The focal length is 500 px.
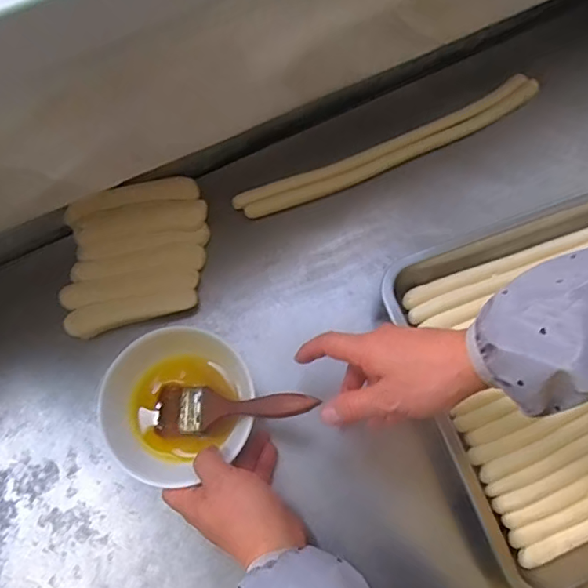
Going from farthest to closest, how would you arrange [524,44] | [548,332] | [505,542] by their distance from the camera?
[524,44]
[505,542]
[548,332]

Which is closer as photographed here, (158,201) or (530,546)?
(530,546)

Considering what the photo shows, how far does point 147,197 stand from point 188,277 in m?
0.098

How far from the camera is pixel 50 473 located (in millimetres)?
510

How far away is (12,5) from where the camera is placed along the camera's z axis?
27.1 cm

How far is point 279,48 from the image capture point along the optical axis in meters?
0.423

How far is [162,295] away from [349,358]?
237mm

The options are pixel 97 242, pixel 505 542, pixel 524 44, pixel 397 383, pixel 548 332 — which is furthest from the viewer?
pixel 524 44

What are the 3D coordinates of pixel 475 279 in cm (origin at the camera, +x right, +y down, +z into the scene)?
(20.0, -1.6, 55.5)

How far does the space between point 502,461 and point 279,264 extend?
1.015 feet

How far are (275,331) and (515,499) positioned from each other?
29.2 centimetres

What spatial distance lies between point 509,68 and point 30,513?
2.568ft

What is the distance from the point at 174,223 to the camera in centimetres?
55.9

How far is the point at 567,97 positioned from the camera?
2.175ft

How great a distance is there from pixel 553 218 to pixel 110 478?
54.4 centimetres

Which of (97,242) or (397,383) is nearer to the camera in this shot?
(397,383)

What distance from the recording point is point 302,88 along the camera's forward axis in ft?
1.532

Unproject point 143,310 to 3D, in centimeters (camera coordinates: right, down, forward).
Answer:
(-16.3, 1.8, 54.9)

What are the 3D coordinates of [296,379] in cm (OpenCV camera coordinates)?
(0.3, 9.3, 54.4)

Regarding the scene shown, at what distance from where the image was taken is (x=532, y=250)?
56.2 cm

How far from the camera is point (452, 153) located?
0.615 meters

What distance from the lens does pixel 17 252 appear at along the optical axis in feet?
1.840

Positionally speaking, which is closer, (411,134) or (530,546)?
(530,546)
